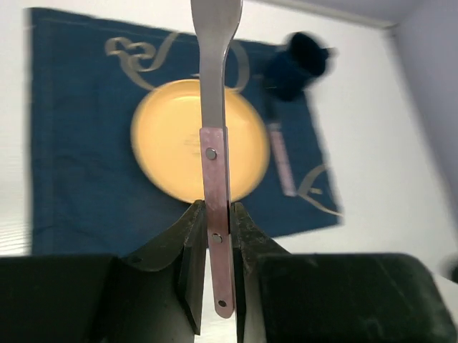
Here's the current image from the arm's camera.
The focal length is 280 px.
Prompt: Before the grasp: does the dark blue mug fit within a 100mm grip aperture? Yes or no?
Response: Yes.

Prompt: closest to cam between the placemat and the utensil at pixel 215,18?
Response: Pretty sure it's the utensil.

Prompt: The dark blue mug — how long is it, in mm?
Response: I'd guess 111mm.

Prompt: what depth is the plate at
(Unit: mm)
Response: Roughly 416mm.

